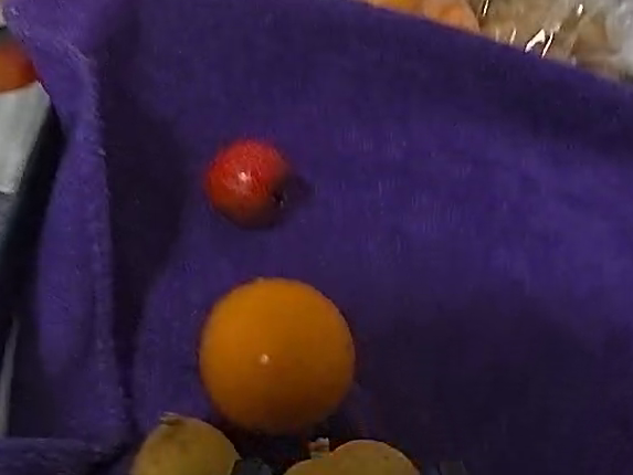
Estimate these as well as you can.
Q1. Facing the lens head-on, would the small brownish-yellow fruit at pixel (182, 465) be off to your left or right?
(a) left
(b) right
A1. b

Q2. A vertical line starts at the photo's centre and slides sideways. To cross the purple towel at pixel (545, 255) before reaching a side edge, which way should it slide, right or left?
(a) left
(b) right
A2. b

